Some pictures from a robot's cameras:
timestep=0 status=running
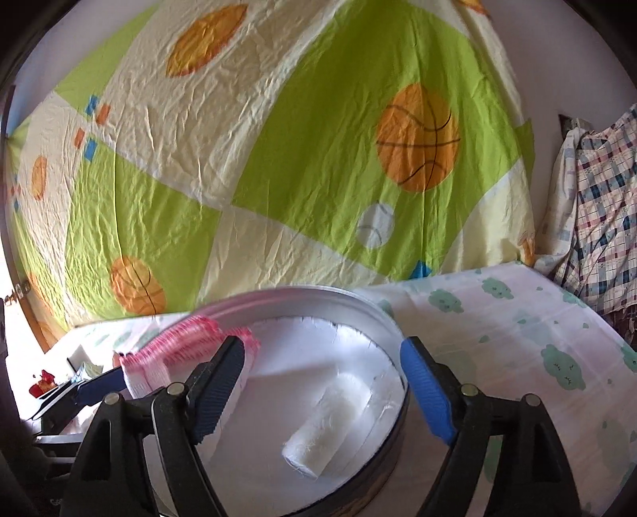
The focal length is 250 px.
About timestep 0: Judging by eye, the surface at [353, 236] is 35.7 centimetres from the camera.
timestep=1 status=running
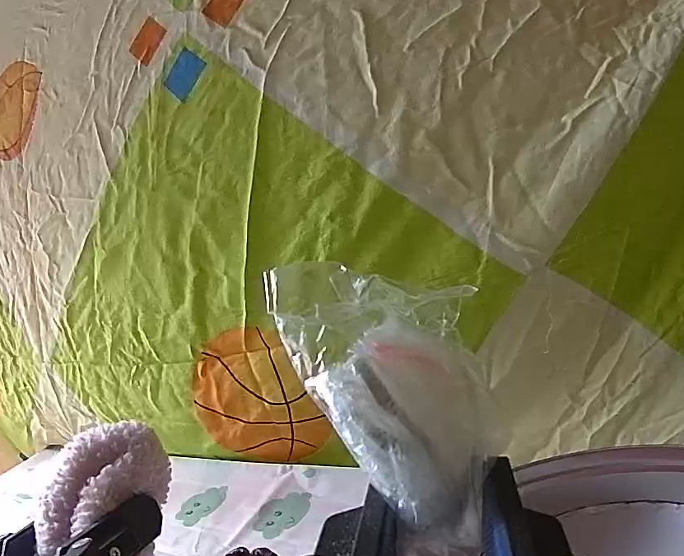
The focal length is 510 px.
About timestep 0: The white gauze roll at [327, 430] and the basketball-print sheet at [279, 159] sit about 32.2 centimetres from each other.
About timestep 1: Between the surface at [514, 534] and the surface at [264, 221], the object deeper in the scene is the surface at [264, 221].
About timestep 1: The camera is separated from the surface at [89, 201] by 47.1 centimetres.
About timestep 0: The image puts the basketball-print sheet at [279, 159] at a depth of 30.8 centimetres.
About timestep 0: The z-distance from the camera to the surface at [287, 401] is 20.4 centimetres.
